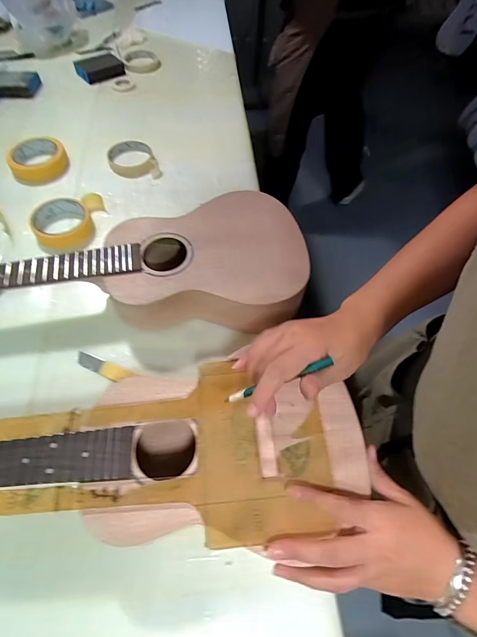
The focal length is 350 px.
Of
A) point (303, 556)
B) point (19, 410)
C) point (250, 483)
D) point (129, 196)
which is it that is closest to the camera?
point (303, 556)

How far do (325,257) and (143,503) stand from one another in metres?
1.436

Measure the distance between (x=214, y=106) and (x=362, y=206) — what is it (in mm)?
1140

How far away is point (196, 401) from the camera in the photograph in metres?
0.355

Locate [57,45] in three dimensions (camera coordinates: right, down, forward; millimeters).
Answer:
(-447, -675, 846)

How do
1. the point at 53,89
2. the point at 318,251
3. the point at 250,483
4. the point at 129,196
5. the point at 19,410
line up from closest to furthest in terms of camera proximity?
the point at 250,483 → the point at 19,410 → the point at 129,196 → the point at 53,89 → the point at 318,251

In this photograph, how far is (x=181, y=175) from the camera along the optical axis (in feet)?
2.115

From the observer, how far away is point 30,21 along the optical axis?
0.811 meters

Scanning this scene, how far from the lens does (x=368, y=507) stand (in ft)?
0.970

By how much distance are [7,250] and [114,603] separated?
1.649 feet

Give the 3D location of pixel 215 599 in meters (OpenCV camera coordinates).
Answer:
(-0.022, 0.264, 0.332)

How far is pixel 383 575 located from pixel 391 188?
167.2 centimetres

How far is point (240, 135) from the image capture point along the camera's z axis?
748 mm

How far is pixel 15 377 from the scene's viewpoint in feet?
1.432

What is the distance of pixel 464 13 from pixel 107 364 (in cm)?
204.2

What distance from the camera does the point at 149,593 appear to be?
13.15 inches

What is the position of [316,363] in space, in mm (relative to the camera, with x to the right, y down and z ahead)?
(63, 36, 285)

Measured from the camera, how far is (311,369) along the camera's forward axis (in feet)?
0.937

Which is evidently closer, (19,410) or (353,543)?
(353,543)

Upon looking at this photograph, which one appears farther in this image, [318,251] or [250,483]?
[318,251]

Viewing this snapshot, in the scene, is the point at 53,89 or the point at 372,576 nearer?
the point at 372,576

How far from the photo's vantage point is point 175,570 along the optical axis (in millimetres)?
341

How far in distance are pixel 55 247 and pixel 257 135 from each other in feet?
2.819
